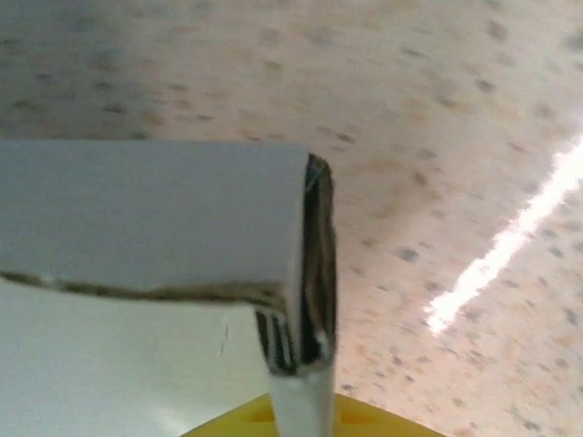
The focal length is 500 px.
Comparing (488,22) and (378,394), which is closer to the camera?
(488,22)

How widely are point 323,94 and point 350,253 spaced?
0.116 feet

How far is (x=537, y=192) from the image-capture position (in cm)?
9.2

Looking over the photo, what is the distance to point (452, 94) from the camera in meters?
0.087

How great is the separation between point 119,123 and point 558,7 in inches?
3.26

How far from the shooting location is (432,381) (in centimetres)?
12.4

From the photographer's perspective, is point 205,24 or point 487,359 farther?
point 487,359

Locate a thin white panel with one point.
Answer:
(308, 435)

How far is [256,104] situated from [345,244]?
0.114 feet

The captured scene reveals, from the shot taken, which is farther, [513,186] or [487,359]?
[487,359]

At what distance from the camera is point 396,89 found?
0.089m

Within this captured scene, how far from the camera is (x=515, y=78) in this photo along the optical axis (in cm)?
8.3

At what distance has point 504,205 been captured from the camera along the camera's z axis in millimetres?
95

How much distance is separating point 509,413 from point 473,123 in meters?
0.078

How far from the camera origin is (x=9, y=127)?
0.112m

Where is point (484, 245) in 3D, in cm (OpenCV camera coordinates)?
(3.9, 0.5, 10.1)

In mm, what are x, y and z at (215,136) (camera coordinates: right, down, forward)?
(-15, -16, 102)

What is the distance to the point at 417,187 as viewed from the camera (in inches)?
3.85
